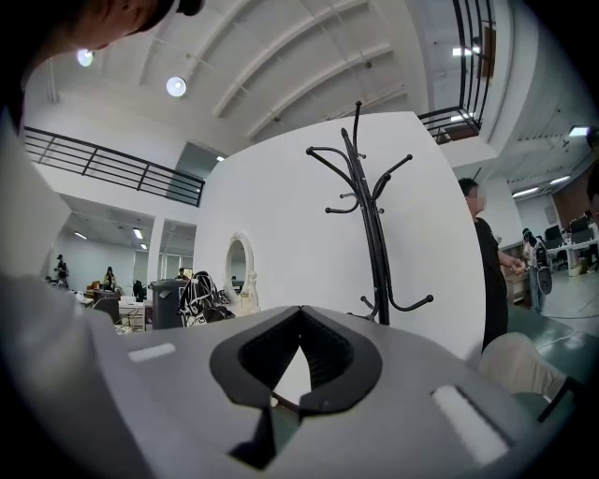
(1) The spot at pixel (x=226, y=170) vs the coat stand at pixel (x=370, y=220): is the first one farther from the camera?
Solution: Yes.
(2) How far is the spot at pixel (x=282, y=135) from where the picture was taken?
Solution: 140.3cm.
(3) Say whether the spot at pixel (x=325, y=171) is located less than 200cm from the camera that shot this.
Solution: Yes.
